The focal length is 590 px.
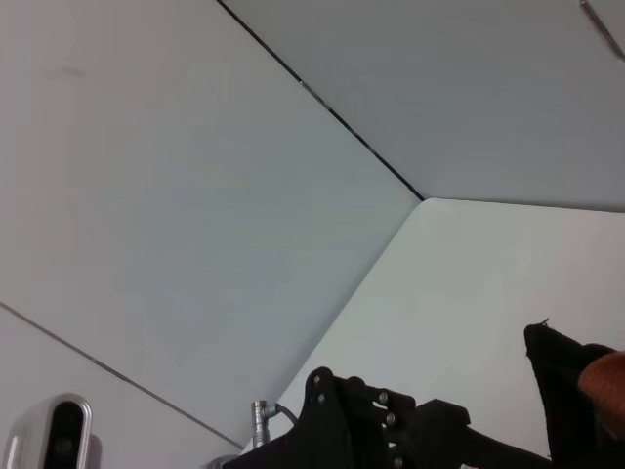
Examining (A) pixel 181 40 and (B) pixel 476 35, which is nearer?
(B) pixel 476 35

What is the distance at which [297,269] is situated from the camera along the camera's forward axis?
2.491 ft

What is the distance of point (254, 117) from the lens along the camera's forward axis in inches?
28.17

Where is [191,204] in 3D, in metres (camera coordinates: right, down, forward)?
(-0.150, -0.037, 0.698)

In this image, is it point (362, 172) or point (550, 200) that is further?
point (362, 172)

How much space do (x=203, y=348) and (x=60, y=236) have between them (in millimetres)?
210

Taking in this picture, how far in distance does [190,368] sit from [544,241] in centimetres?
42.9

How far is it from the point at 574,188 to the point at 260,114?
1.198 ft

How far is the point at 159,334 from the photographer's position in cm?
70.1

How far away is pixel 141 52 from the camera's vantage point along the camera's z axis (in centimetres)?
65.8

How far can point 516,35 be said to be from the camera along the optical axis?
42.9 cm

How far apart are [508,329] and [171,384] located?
40.1 centimetres

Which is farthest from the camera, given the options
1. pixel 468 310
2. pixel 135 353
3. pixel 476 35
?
pixel 135 353

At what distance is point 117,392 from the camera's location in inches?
27.11

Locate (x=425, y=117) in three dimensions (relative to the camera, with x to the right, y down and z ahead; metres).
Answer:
(0.110, -0.123, 0.615)

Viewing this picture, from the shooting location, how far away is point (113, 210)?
665 mm

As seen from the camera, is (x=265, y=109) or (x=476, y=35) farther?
(x=265, y=109)

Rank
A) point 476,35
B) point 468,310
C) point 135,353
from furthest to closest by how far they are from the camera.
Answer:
point 135,353 → point 468,310 → point 476,35

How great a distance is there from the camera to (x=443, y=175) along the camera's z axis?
0.701 m

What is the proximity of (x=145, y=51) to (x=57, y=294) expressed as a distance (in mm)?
285

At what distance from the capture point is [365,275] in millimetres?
798

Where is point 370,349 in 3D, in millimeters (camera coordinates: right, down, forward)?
(59, 129, 673)

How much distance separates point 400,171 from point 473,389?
0.333 metres
